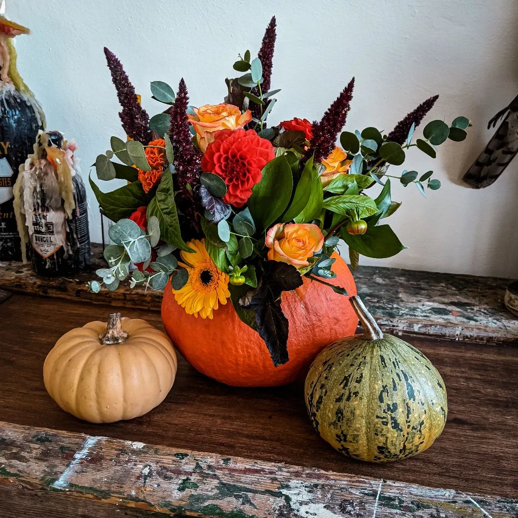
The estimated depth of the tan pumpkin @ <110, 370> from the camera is 753 millimetres.
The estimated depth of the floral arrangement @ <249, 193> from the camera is 685 millimetres.
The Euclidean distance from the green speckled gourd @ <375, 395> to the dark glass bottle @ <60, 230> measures 578 millimetres.
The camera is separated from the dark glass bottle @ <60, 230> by 1064 millimetres.
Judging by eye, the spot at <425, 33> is 1070 millimetres from the camera.
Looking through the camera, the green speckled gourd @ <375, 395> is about 697 millimetres away.
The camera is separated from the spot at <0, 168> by 1105 millimetres.
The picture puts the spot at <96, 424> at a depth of 779 millimetres.
